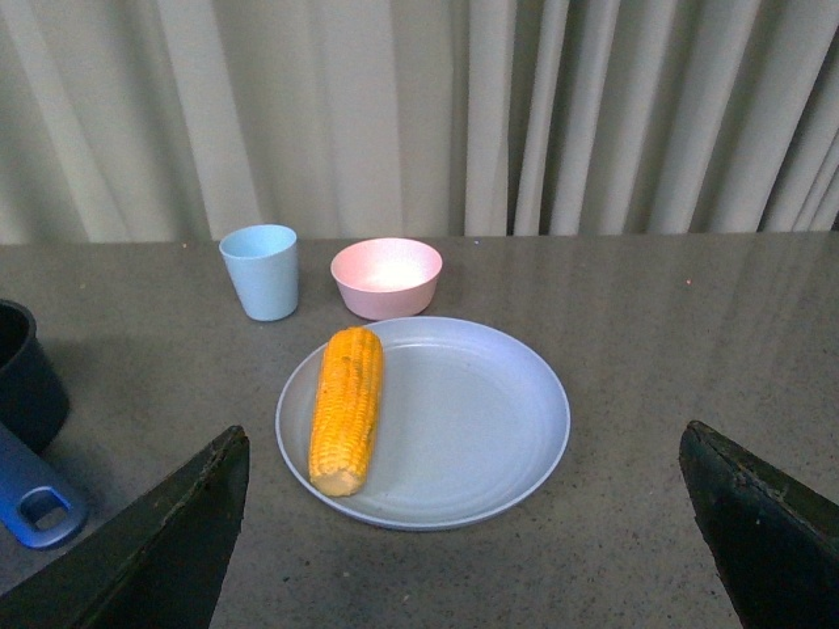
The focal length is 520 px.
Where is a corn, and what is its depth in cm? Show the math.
Pixel: (345, 418)
Edges: (315, 407), (376, 416)
Size in the image = sqrt((376 - 315)^2 + (416 - 407)^2) = 62 px
Physical size: about 4.4 cm
Distance from the camera = focal length * physical size / size in the image = 520 * 4.4 / 62 = 36.9 cm
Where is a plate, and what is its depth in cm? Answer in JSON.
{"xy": [473, 412], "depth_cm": 42.7}
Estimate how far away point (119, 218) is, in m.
0.709
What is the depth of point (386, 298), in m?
0.521
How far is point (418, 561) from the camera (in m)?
0.324
